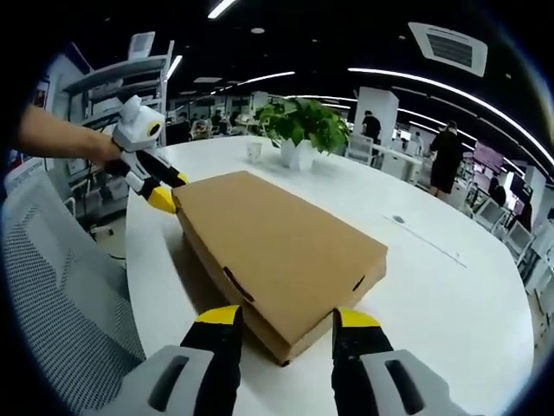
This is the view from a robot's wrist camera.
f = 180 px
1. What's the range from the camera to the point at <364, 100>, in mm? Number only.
4281
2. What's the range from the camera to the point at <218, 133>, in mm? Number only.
5298
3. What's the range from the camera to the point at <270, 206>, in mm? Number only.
210
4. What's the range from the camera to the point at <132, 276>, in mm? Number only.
204
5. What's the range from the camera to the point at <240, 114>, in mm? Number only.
5411
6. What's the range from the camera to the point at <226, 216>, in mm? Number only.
192
